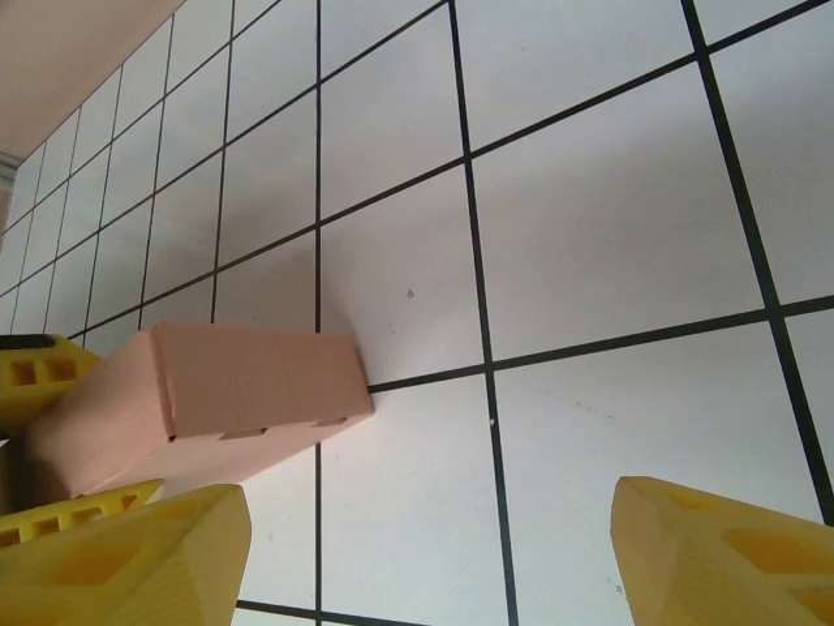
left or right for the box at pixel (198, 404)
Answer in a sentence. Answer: Relative to the end effector, the box at pixel (198, 404) falls on the left.
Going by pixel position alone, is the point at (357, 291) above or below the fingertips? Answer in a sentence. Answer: The point at (357, 291) appears above the fingertips in the picture.
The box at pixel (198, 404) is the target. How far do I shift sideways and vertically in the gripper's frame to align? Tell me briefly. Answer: Move 0.074 m left and 0.029 m down.
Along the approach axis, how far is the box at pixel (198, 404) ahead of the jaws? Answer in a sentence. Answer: To be level with the box at pixel (198, 404), the gripper must still advance 0.071 m.
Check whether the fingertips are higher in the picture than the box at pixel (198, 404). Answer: No.
